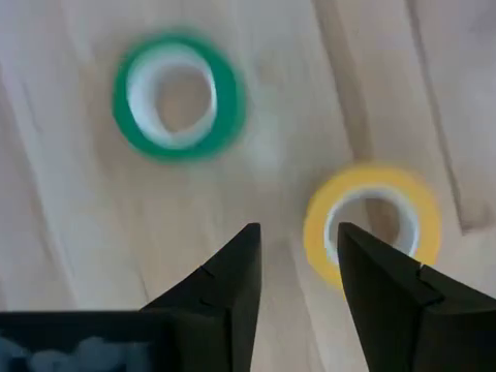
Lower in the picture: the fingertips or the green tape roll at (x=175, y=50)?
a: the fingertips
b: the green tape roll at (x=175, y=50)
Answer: a
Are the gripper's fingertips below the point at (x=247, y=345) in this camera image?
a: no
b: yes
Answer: a
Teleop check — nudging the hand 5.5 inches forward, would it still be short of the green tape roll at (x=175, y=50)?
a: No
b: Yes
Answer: a
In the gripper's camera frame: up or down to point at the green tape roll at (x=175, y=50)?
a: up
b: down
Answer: a
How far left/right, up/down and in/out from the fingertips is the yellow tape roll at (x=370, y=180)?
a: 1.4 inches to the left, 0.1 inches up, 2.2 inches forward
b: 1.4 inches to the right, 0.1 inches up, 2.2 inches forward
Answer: b
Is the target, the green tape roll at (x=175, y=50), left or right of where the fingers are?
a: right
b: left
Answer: b
